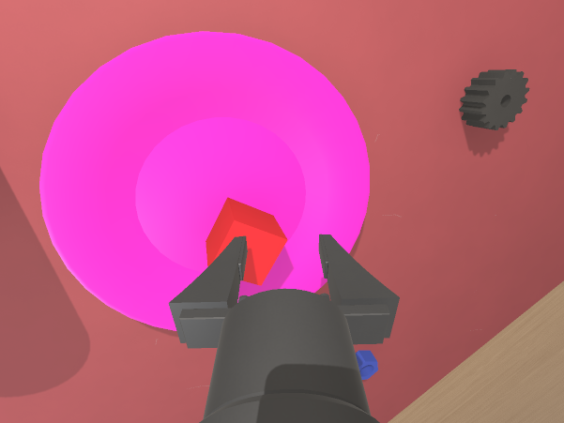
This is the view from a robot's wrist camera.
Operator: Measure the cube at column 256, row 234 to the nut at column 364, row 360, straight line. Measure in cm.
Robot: about 26 centimeters
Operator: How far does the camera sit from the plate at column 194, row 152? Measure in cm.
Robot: about 21 centimeters
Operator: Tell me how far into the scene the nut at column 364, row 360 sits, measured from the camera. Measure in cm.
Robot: about 36 centimeters
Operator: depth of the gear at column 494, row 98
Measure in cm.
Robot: about 24 centimeters
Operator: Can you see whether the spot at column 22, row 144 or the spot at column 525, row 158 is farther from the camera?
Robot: the spot at column 525, row 158
